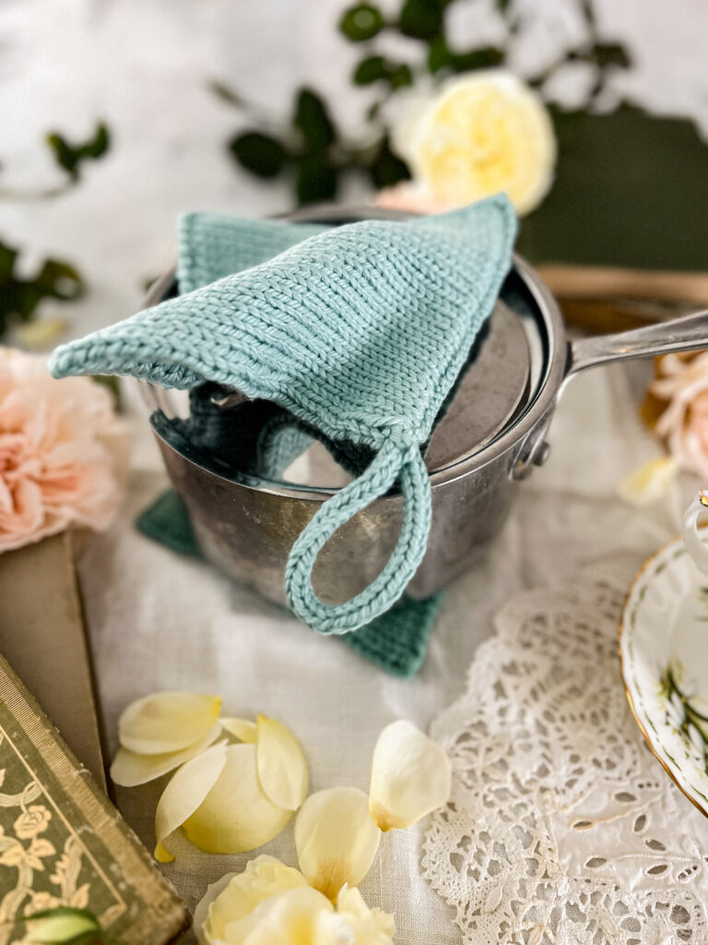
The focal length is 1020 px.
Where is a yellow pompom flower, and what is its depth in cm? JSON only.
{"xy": [480, 143], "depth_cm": 60.0}
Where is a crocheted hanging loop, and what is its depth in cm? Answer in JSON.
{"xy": [338, 517], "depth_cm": 37.5}
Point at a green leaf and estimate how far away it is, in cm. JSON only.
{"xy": [62, 913], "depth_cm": 36.6}
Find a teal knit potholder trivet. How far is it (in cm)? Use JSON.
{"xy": [335, 358], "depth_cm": 40.4}
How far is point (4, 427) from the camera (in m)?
0.482
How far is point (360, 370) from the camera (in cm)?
41.0
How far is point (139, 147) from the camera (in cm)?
74.6
